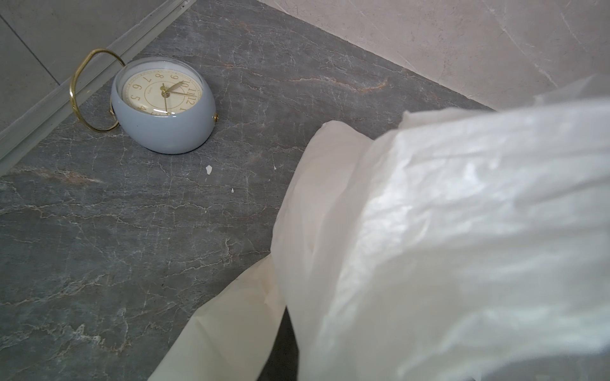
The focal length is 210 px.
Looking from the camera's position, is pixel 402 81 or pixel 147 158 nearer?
pixel 147 158

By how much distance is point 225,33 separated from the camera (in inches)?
12.93

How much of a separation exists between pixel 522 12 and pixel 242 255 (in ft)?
1.718

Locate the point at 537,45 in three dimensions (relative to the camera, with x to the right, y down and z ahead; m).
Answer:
(0.392, -0.213, 0.357)

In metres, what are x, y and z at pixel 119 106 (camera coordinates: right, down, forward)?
(-0.160, -0.061, 0.184)

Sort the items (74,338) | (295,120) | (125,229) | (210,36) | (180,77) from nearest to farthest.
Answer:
(74,338), (125,229), (180,77), (295,120), (210,36)

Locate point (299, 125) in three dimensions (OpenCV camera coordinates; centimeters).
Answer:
(-0.7, -7.1, 28.6)

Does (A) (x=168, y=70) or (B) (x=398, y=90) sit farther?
(B) (x=398, y=90)

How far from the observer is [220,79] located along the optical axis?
28.7 cm

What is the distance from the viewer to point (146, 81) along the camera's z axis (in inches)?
8.15

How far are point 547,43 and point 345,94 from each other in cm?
35.0

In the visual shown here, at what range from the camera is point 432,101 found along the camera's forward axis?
382 mm

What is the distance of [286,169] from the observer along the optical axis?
0.830ft

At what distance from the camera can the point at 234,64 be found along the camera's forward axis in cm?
30.5

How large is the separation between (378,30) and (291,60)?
7.46 inches

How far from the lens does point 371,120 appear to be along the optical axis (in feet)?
1.065

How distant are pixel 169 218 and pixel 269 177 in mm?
104

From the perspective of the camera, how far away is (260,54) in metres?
0.327

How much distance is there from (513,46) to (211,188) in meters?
0.528

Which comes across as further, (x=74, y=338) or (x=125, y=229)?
(x=125, y=229)

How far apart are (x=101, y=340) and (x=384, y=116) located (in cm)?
38.7

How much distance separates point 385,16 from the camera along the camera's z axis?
379mm

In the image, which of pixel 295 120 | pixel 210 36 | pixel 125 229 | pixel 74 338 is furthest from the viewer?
pixel 210 36
